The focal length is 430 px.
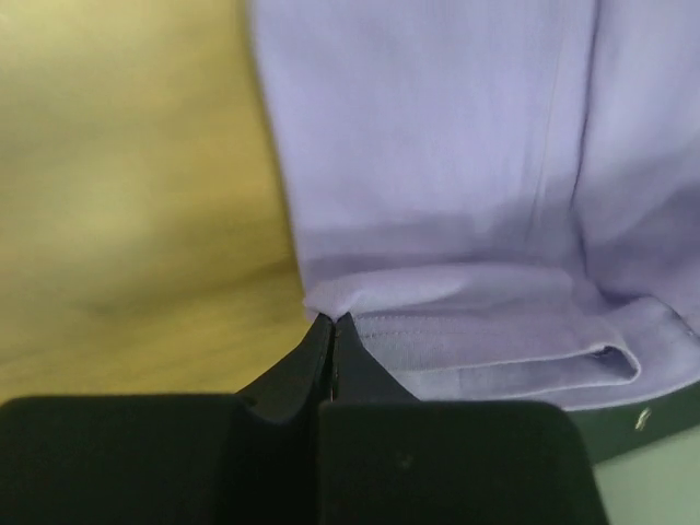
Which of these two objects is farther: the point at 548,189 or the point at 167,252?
the point at 548,189

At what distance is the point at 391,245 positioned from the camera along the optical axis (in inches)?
7.35

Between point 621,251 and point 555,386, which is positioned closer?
point 555,386

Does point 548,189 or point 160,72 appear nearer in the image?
point 160,72

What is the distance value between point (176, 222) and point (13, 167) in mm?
51

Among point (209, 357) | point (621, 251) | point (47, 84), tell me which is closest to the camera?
point (47, 84)

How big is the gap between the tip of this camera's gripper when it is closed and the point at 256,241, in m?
0.048

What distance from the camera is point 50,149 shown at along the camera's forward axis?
136mm

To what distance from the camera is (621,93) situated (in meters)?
0.175

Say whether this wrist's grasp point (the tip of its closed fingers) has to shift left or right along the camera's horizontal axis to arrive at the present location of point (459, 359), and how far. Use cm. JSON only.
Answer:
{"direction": "right", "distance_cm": 4.7}

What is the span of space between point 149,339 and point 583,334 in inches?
7.00

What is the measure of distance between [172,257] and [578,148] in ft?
0.579

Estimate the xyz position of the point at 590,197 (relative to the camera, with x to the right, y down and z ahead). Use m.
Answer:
(0.112, -0.033, 0.201)

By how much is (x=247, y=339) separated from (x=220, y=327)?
14mm

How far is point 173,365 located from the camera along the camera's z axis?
0.187m

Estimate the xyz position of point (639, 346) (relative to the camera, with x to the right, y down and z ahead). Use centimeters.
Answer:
(12.2, 3.3, 18.1)

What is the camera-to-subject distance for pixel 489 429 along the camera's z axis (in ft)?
0.106

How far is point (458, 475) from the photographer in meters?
0.030

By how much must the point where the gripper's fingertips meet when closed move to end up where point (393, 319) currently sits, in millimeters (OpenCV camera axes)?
(22, 2, 19)

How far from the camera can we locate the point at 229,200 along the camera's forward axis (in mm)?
159

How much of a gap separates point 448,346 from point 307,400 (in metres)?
0.101

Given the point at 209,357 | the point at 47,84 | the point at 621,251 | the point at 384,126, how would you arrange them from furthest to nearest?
the point at 621,251 > the point at 209,357 > the point at 384,126 > the point at 47,84

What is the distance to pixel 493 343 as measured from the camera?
16.8cm

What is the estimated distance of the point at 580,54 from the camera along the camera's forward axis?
163mm

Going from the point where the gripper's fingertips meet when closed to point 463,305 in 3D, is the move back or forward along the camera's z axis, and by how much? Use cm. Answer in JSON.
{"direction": "forward", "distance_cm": 3.0}

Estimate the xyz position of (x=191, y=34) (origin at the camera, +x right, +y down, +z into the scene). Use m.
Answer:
(-0.050, -0.072, 0.131)

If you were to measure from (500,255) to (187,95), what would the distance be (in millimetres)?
150
